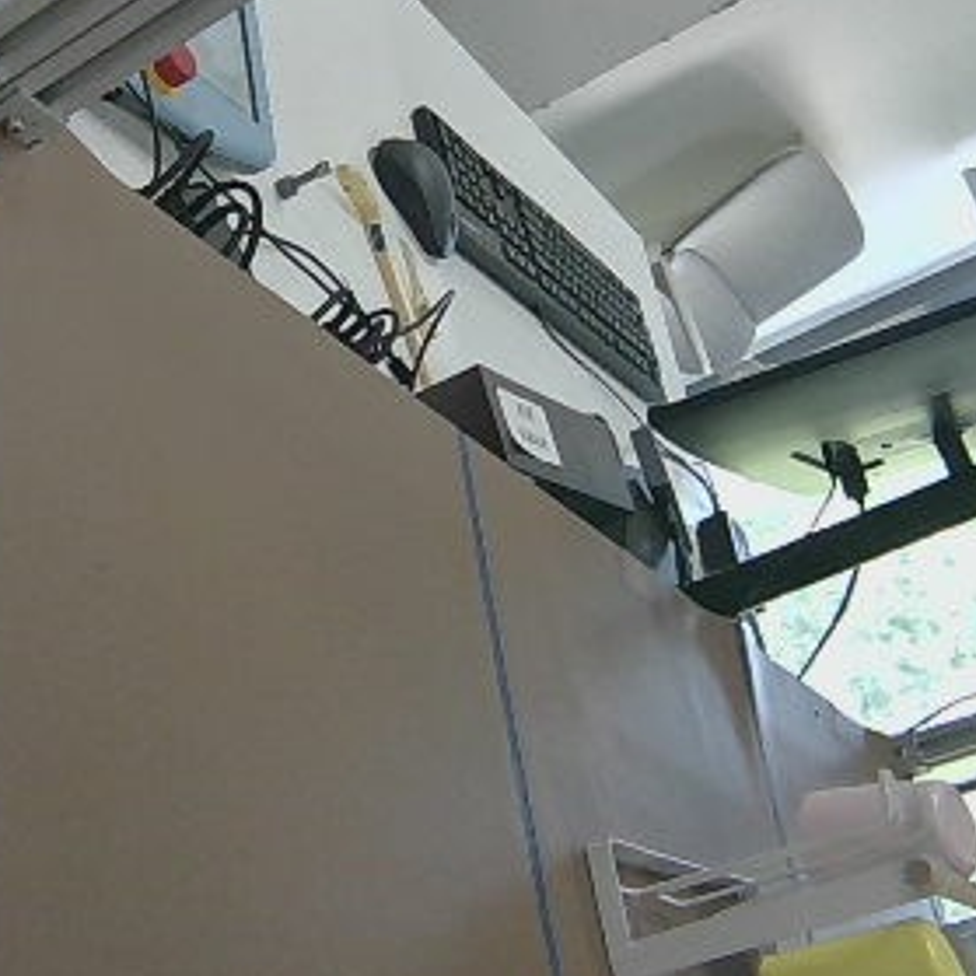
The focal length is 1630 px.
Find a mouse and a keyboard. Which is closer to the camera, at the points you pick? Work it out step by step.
Mouse: pixel (404, 169), depth ≈ 131.3 cm
Keyboard: pixel (505, 232), depth ≈ 147.8 cm
Comparison: 131.3 < 147.8
Closer to the camera: mouse
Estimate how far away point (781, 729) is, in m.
1.263
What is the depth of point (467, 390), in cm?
114.5
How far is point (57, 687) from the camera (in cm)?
57.4
